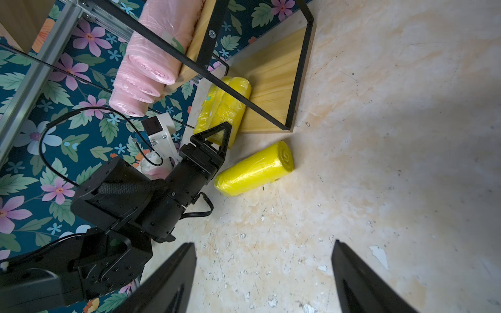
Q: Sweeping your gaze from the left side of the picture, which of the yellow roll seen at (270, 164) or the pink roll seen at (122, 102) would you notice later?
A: The yellow roll.
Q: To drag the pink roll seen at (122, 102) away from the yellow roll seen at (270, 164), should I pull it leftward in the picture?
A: Yes.
